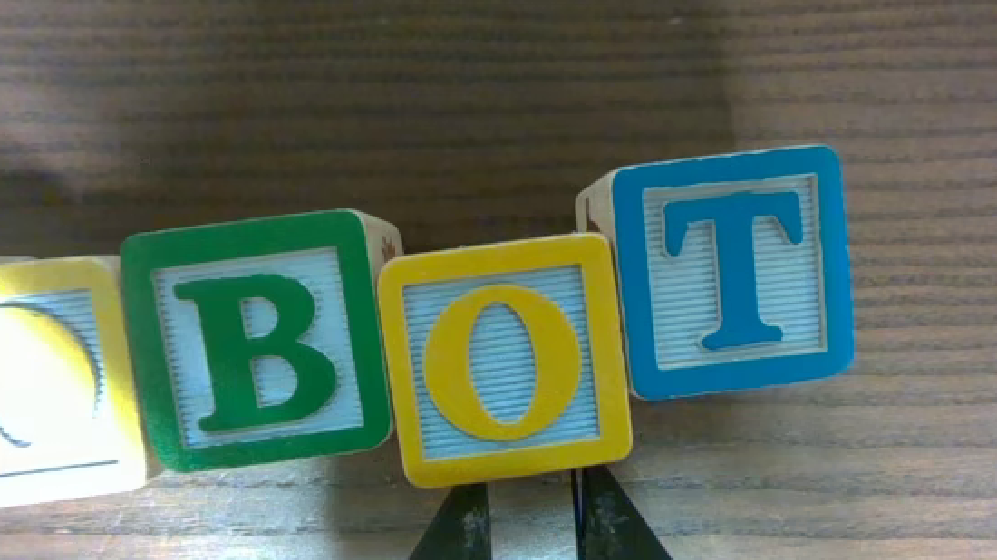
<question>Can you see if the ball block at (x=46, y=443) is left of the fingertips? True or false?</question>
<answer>true</answer>
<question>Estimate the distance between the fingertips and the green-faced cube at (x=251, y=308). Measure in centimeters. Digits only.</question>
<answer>5.3</answer>
